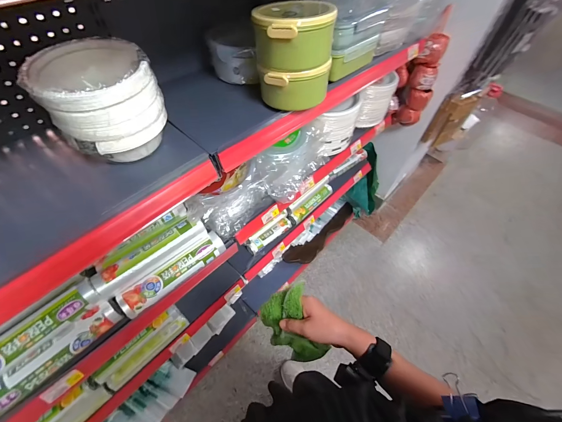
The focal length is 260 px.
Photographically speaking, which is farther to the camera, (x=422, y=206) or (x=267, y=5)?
(x=422, y=206)

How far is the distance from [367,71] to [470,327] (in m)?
1.33

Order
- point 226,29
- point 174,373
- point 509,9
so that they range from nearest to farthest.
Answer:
point 226,29, point 509,9, point 174,373

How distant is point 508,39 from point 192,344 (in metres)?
1.77

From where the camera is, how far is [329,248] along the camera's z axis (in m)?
1.58

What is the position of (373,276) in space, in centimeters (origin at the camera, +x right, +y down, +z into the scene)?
(55.5, 39.5, 153.3)

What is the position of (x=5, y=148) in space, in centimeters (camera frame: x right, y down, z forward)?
(-51.0, -11.5, 47.2)

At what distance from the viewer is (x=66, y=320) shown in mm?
487

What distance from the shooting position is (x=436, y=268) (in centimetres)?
155.2

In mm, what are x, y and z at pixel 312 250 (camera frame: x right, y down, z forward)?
(172, 216, 1383)

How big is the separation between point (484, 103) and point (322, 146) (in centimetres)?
161.6

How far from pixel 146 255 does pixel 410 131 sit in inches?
51.90

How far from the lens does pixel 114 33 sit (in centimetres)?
50.4

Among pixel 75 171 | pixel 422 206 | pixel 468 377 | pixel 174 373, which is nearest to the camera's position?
pixel 75 171

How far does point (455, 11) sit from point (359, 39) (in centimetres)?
75.5

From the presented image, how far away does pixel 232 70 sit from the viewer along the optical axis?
596mm

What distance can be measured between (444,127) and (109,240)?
4.504 feet

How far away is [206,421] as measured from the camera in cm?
108.0

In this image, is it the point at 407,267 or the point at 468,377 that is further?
the point at 407,267

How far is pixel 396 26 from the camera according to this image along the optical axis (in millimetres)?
678

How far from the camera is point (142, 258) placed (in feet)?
1.89

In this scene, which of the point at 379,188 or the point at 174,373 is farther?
the point at 379,188

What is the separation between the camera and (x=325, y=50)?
0.50m
